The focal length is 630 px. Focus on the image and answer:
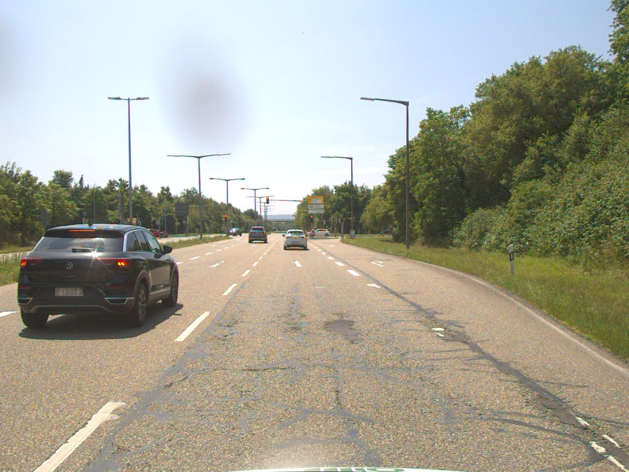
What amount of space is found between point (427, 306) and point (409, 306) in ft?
1.15

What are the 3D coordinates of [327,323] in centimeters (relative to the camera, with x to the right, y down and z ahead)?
(21, 134, 1014)

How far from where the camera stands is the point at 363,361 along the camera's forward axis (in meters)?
7.36

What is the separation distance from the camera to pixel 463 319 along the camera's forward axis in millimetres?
10456

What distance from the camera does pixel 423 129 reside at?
50.4 meters

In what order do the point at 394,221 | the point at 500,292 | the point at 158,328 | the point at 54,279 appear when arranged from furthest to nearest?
the point at 394,221 > the point at 500,292 > the point at 158,328 > the point at 54,279

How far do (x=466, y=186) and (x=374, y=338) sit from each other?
1715 inches

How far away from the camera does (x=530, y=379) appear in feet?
21.1

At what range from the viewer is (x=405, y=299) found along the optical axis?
13.6m

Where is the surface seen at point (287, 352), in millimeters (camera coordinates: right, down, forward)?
(-332, 1370, 7835)

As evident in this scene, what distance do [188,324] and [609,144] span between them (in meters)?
26.7

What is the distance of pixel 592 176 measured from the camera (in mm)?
28277

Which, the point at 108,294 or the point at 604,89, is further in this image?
the point at 604,89

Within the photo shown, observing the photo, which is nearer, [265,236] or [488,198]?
[488,198]

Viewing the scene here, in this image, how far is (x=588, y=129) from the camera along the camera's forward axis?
3263 centimetres

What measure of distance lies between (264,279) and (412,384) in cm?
1255

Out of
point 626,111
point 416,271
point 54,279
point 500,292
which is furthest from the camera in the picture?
point 626,111

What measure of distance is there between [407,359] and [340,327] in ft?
7.67

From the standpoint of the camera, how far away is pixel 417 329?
9500 millimetres

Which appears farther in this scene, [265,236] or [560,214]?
[265,236]

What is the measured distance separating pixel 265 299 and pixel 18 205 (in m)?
49.6

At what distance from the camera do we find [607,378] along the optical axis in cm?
652

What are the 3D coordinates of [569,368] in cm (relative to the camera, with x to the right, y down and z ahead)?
(280, 138, 696)
